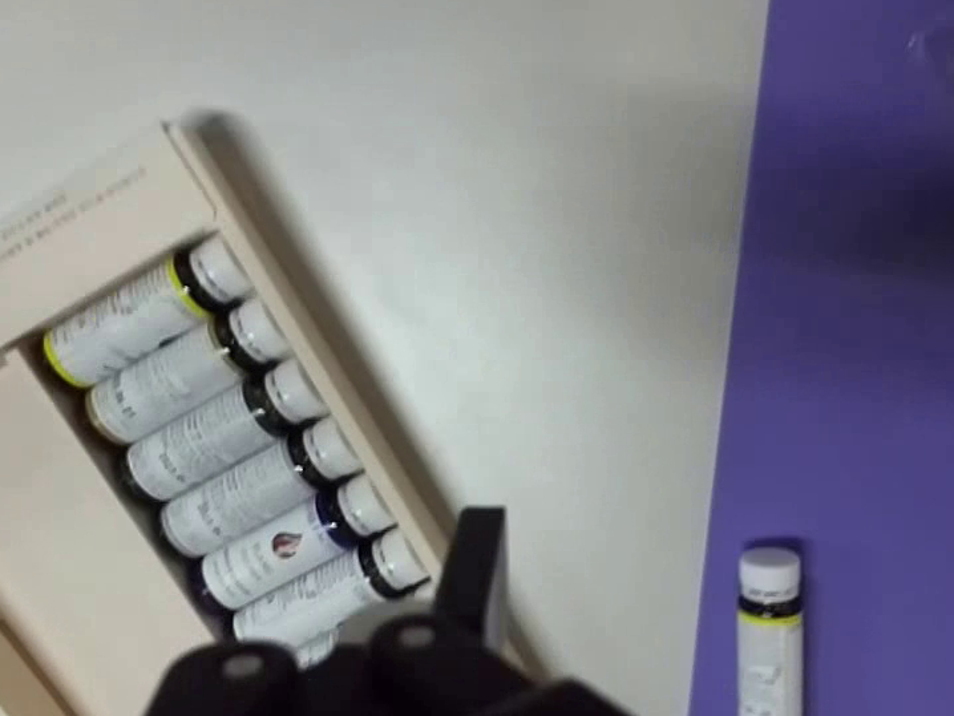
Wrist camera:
If the right half of the photo were blacked out, could you still see the bottle seen at 191,286?
[a] no
[b] yes
b
Turning the image 90 degrees clockwise, in which half would the bottle seen at 191,286 land, bottom or top?
[a] top
[b] bottom
a
